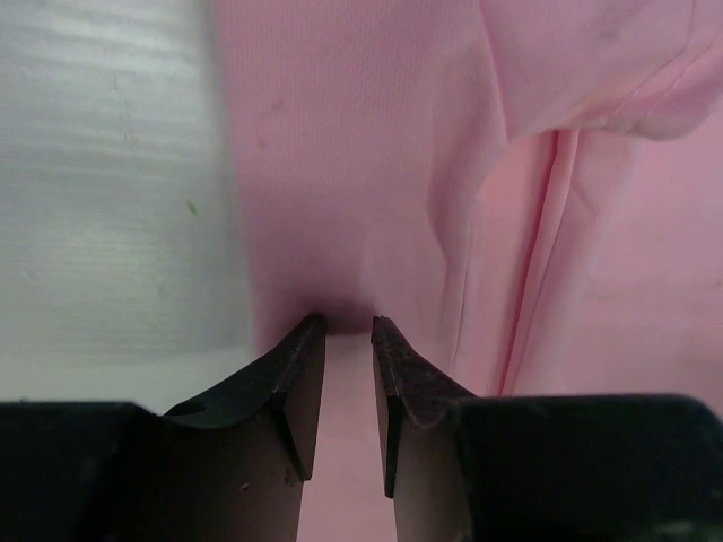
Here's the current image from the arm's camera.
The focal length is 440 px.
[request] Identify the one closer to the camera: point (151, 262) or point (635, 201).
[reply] Point (151, 262).
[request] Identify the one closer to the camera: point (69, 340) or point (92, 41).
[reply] Point (92, 41).
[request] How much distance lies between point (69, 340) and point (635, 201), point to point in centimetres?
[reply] ~19 cm.
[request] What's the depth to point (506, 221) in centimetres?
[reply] ~15 cm.
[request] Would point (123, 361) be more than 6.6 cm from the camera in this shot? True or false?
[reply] True.
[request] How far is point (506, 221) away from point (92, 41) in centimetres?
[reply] ~12 cm.
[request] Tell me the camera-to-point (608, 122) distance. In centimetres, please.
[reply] ~13 cm.
